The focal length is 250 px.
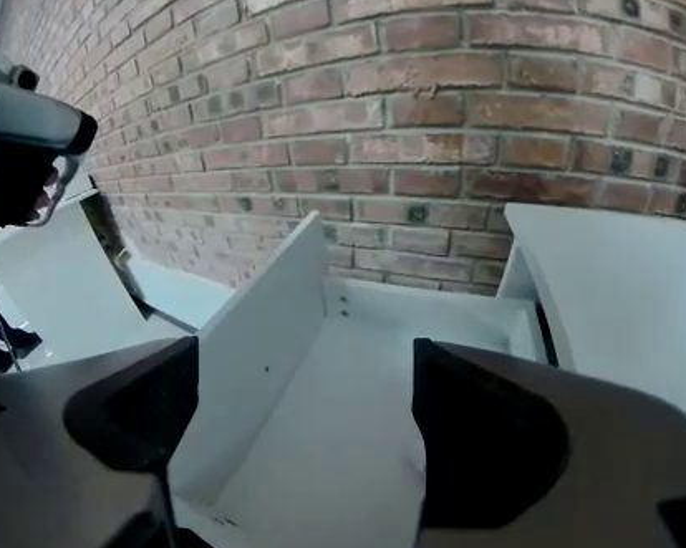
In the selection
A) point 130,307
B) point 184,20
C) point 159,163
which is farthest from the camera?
point 130,307

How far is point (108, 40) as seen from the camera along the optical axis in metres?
0.317

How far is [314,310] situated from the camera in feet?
1.246

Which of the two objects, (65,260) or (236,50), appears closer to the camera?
(236,50)

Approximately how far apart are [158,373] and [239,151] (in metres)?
0.528

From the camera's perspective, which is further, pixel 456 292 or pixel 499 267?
pixel 456 292

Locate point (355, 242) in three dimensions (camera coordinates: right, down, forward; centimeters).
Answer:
(2.7, -6.5, 52.8)

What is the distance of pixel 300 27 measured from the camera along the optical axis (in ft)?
0.915

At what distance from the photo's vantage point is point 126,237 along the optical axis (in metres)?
0.910

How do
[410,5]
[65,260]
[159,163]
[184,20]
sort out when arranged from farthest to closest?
[65,260], [159,163], [184,20], [410,5]

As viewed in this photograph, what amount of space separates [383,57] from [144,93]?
0.618 metres

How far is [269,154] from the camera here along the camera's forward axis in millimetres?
450

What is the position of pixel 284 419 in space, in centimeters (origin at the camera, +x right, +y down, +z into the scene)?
(-6.8, 18.8, 30.4)

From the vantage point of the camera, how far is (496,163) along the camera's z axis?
351mm

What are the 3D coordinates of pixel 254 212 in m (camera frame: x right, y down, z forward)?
(-0.211, -0.144, 0.561)

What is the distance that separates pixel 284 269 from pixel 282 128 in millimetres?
297

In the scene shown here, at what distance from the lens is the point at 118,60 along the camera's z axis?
359mm

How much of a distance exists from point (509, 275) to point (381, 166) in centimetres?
26.0

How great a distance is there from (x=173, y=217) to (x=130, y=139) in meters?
0.298

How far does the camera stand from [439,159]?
1.225 ft

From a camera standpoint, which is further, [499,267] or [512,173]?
[499,267]

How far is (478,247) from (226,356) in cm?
44.4

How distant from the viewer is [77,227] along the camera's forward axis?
2.245 feet
